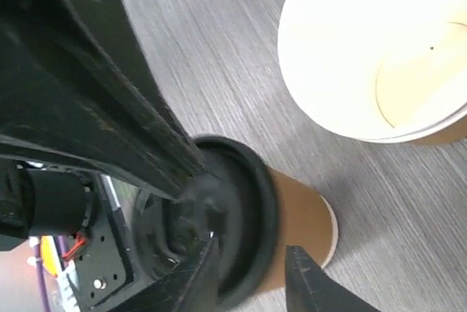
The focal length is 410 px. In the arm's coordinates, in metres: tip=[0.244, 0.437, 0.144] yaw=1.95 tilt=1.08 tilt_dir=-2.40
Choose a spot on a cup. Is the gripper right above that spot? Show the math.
Cup: at (399, 53)
Going straight down, the gripper lands at: (366, 252)
Gap right in the picture ~ 0.031 m
Gap up in the picture ~ 0.109 m
Picture right, in the arm's axes = (cos(yaw), sin(yaw)) = (cos(1.95), sin(1.95)) = (-0.370, 0.929)
Picture up, in the arm's axes = (-sin(yaw), cos(yaw)) = (-0.929, -0.370)
Move = gap right * picture right + gap up * picture up = 0.031 * (-0.370, 0.929) + 0.109 * (-0.929, -0.370) = (-0.113, -0.012) m
New position = tip + move = (0.244, 0.437) + (-0.113, -0.012) = (0.131, 0.425) m
Length of the move = sqrt((-0.113)**2 + (-0.012)**2) = 0.114 m
Lined up (within 0.02 m)? 0.114 >= 0.02, so no
